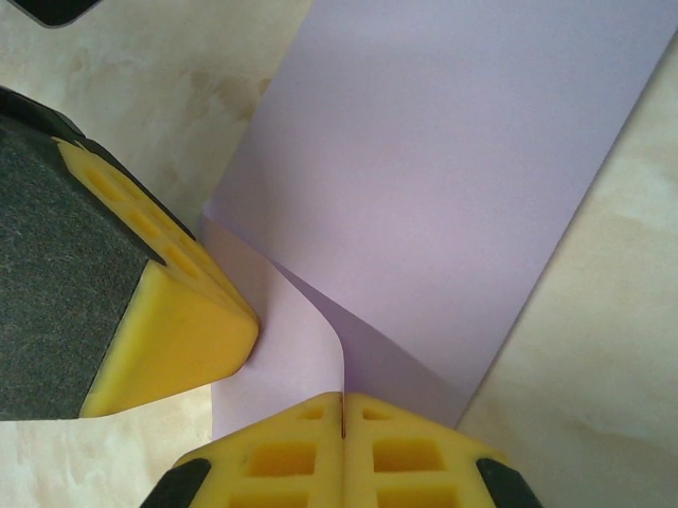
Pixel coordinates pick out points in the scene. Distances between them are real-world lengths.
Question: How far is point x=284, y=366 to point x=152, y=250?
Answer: 4.5 centimetres

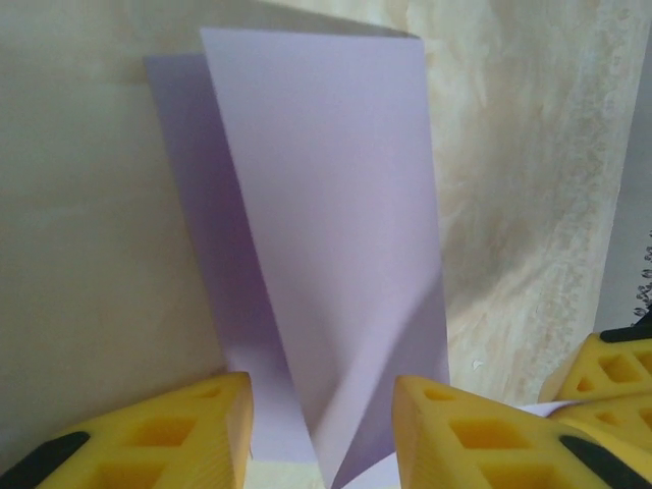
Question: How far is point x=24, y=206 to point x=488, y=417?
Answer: 8.6 centimetres

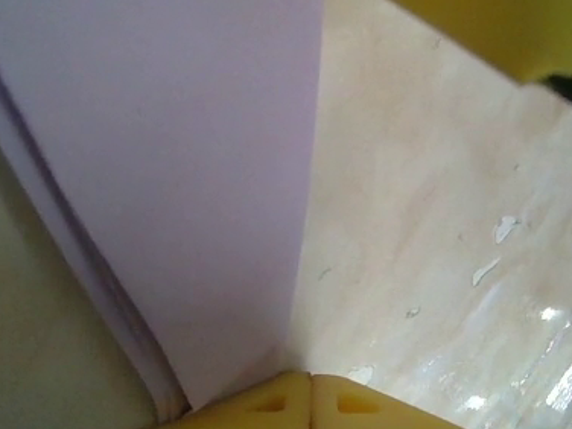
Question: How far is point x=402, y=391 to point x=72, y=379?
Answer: 7.5 centimetres

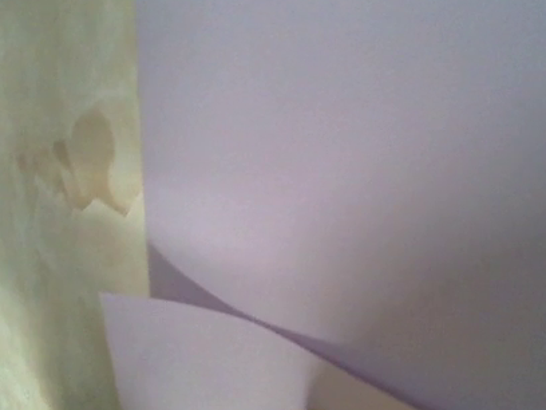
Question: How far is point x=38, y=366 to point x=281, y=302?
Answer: 15.2 centimetres

